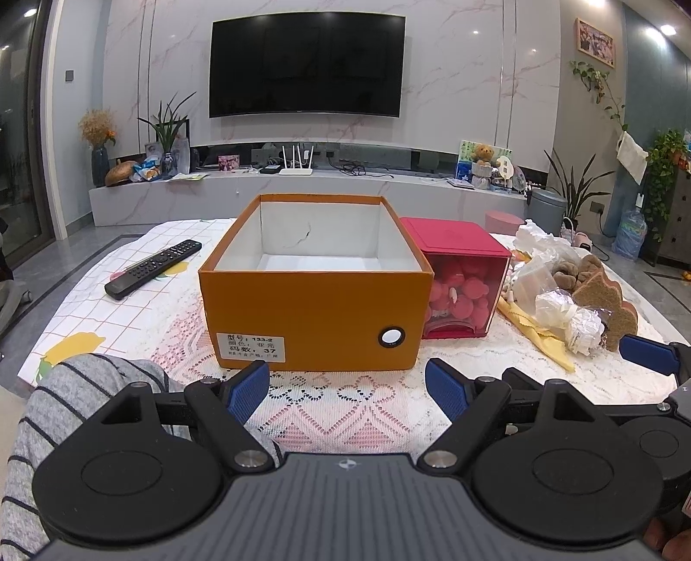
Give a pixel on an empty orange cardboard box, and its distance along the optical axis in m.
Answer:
(317,297), 0.276 m

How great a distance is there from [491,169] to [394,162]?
61.9 centimetres

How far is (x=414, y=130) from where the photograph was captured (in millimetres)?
1792

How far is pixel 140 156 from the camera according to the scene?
182.2 cm

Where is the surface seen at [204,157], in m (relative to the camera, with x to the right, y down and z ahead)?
(-0.951, -0.891, 1.901)

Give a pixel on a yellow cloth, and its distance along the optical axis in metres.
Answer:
(539, 334), 0.385 metres

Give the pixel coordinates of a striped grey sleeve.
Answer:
[87, 388]

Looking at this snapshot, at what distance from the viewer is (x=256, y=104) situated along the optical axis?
1.626 metres

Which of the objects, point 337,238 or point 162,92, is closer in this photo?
point 337,238

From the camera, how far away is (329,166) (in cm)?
190.5

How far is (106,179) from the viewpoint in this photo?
65.09 inches

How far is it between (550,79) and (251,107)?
198.0 cm

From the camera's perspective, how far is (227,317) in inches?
11.02

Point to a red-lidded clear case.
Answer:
(462, 281)

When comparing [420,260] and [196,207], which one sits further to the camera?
[196,207]

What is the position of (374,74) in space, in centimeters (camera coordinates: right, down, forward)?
(15.8, -121.9, 154.1)

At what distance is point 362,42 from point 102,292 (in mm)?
1802

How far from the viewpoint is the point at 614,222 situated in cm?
201.2

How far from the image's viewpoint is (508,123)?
1.724 m

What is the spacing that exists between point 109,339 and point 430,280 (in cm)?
37.8

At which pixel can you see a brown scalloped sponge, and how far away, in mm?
(605,302), 354 mm

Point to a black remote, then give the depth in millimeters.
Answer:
(153, 268), 463 millimeters
